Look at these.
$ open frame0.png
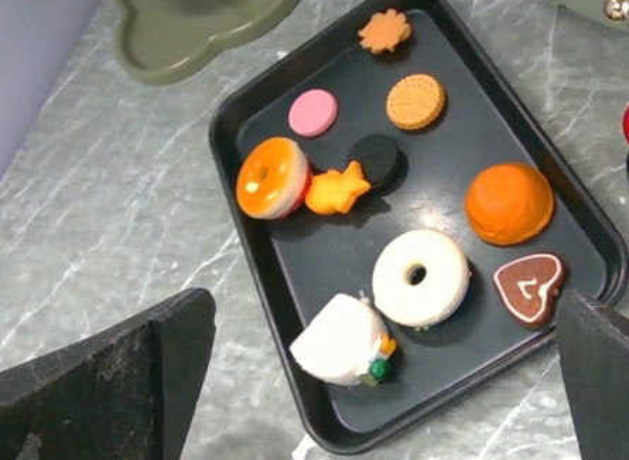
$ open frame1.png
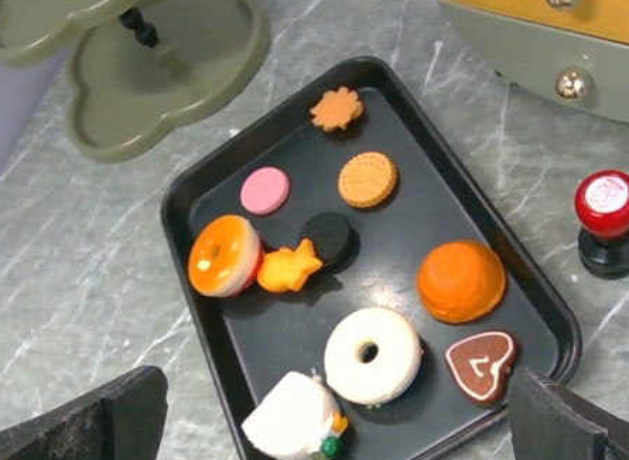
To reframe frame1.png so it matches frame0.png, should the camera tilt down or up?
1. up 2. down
2
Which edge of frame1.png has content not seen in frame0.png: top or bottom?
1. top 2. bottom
1
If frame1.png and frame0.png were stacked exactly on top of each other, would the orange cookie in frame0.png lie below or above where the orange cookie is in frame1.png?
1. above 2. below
1
